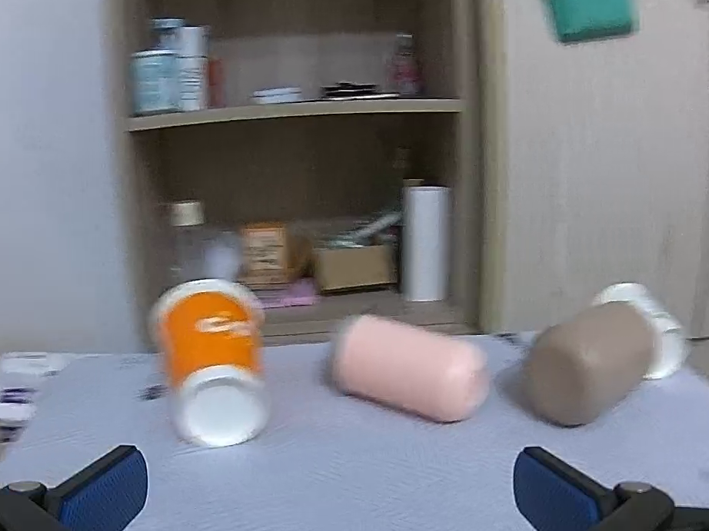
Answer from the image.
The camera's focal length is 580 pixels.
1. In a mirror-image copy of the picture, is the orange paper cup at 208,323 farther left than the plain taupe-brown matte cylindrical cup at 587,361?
No.
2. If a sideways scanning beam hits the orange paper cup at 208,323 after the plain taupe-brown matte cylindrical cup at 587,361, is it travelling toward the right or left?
Left.
